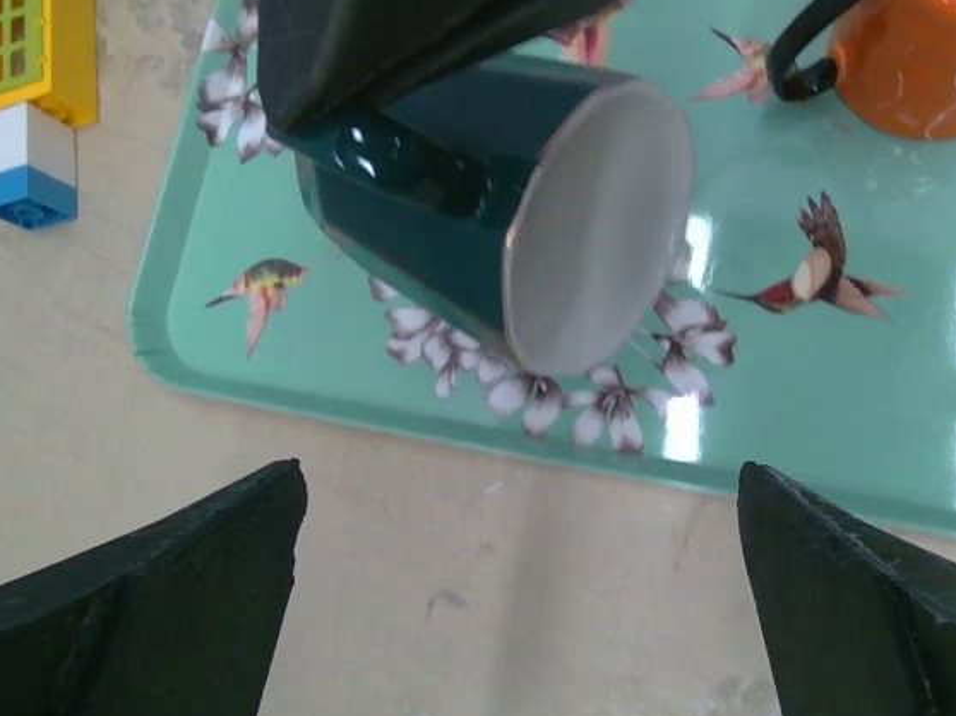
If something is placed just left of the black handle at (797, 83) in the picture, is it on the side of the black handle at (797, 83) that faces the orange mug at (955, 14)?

No

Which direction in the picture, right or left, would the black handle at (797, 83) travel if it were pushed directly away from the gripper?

Right

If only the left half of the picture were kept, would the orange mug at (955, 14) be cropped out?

Yes

